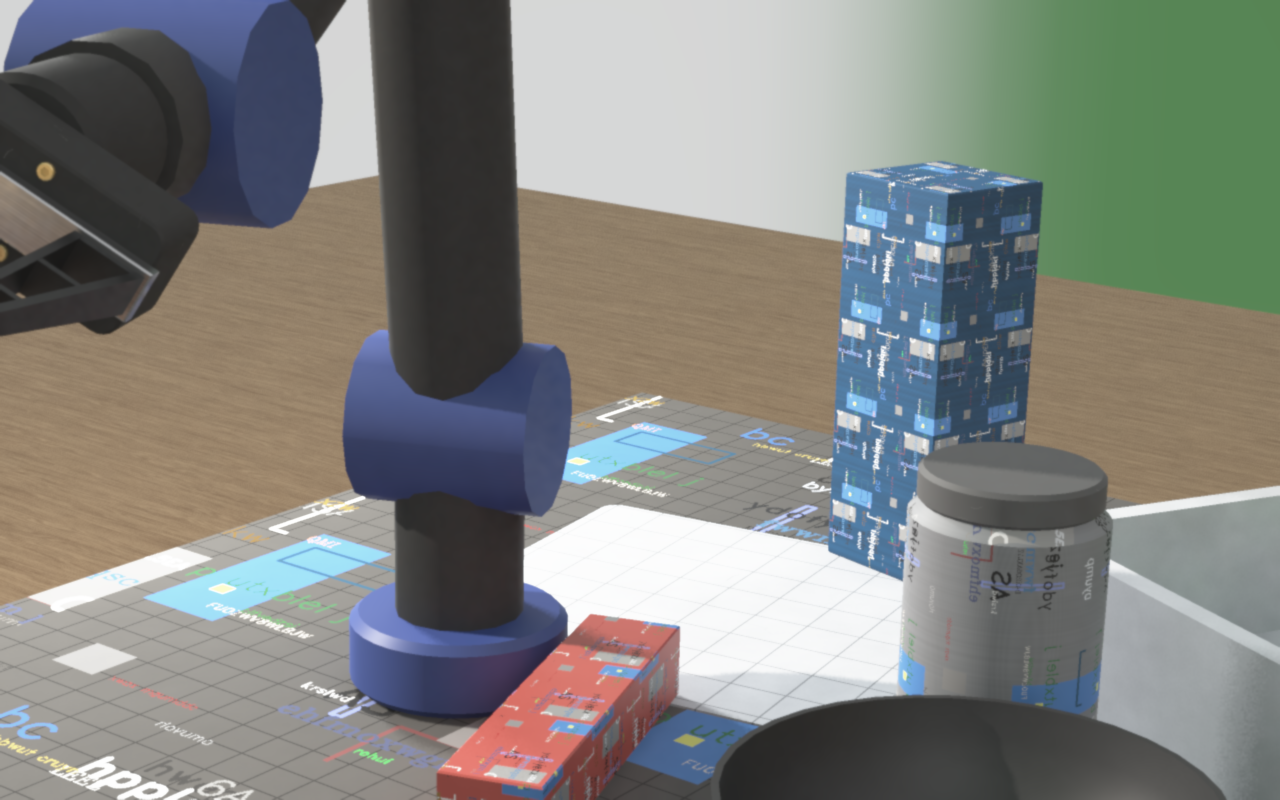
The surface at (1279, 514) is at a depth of 115.4 cm.
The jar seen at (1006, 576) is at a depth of 92.7 cm.
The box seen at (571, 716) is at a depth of 96.9 cm.
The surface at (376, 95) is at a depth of 98.8 cm.
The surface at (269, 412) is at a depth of 468.7 cm.
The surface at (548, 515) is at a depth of 133.2 cm.
